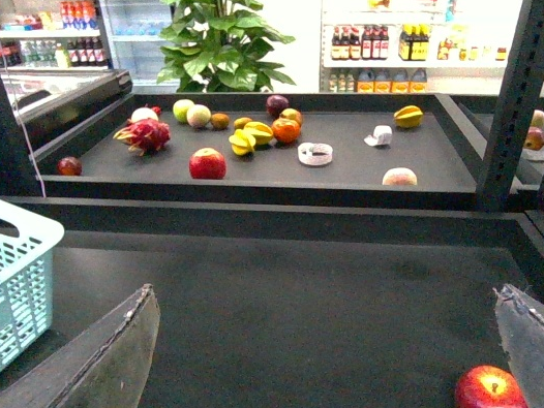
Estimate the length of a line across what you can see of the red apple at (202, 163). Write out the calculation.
Real size ≈ 9.3 cm
Edges: (189, 163), (225, 163)
Size in the image = 225 - 189 = 36 px
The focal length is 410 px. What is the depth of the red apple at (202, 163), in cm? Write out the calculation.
Depth = focal length * real size / size in the image = 410 * 9.3 / 36 = 105.9 cm
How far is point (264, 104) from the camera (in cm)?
163.5
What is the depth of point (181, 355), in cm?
60.3
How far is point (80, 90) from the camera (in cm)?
144.4
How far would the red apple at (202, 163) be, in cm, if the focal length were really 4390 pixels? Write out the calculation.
Depth = focal length * real size / size in the image = 4390 * 9.3 / 36 = 1134.1 cm
